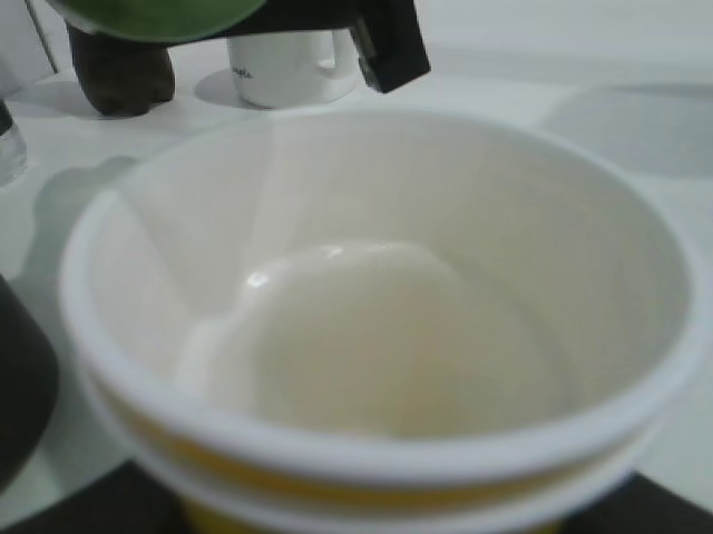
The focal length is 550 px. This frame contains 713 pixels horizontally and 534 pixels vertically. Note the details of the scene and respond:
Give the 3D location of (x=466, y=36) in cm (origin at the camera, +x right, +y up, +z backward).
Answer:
(9.5, 18.5, -47.9)

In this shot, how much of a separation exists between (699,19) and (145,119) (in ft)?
1.50

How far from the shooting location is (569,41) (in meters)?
0.45

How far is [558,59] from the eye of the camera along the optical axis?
0.43m

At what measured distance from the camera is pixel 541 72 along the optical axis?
0.41m

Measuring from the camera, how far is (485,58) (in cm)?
43.6

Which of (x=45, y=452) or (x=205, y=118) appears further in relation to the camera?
(x=205, y=118)

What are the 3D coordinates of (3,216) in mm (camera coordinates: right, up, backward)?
(-182, 17, -286)

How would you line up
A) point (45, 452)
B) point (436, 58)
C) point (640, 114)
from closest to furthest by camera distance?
point (45, 452)
point (640, 114)
point (436, 58)

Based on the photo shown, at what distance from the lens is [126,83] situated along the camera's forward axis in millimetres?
373

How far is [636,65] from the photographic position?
1.336ft

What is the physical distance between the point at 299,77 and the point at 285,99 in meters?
0.02

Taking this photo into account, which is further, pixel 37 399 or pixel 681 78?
pixel 681 78

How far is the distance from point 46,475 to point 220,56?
38.1 cm

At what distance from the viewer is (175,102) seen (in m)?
0.39

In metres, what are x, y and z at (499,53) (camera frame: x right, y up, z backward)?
(0.115, 0.156, -0.441)

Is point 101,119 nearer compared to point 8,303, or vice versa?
point 8,303

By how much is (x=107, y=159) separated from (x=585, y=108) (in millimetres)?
300

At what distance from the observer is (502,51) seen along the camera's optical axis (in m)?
0.45

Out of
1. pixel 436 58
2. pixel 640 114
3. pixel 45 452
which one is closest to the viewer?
pixel 45 452

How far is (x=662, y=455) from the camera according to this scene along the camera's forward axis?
15.4 centimetres

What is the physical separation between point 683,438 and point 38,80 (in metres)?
0.51

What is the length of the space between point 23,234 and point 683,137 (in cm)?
36.0
